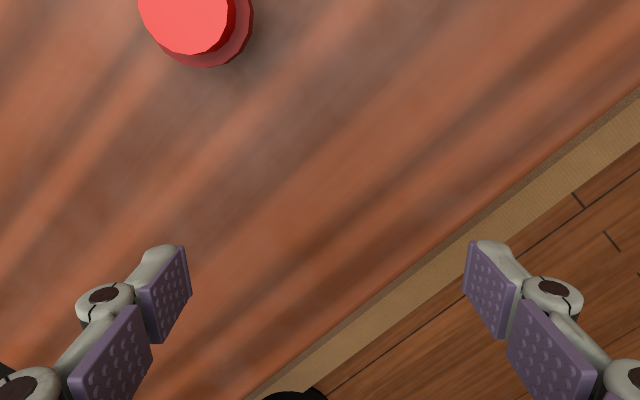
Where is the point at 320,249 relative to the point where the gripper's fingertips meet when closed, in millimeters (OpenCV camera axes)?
(-2, 9, 108)

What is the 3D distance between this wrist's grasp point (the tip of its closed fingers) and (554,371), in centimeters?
7.7

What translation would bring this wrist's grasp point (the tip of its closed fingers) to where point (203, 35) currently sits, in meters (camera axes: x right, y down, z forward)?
(-0.051, -0.094, 0.008)

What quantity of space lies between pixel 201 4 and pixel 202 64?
0.03m

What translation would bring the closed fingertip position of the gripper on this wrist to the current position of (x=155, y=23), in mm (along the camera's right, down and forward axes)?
(-70, -98, 7)

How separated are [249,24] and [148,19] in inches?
1.64

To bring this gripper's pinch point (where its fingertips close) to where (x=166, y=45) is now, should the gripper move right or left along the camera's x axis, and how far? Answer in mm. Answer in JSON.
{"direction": "left", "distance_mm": 67}

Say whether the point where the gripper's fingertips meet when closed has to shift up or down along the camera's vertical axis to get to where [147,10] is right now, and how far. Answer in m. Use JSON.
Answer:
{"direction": "up", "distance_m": 0.102}

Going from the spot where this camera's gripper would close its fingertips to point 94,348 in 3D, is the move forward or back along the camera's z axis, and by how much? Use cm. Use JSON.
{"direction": "back", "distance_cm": 5.2}

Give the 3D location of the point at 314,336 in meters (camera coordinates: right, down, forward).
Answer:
(-0.004, 0.107, 0.276)

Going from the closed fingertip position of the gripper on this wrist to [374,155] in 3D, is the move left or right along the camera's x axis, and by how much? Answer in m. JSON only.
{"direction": "right", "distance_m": 0.031}

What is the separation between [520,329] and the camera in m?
0.10

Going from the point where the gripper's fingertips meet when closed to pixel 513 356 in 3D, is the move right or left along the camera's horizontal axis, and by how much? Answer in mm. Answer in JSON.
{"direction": "right", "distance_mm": 55}

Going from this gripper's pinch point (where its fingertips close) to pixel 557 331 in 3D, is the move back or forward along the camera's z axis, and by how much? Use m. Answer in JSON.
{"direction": "back", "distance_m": 0.049}

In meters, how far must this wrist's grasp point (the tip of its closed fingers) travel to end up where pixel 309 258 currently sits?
0.11

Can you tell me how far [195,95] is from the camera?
20.7 cm

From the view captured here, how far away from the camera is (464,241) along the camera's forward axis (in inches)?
43.59

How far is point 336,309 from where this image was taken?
0.873 ft

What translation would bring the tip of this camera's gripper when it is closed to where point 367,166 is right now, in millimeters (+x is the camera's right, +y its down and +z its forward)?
(27, -47, 85)
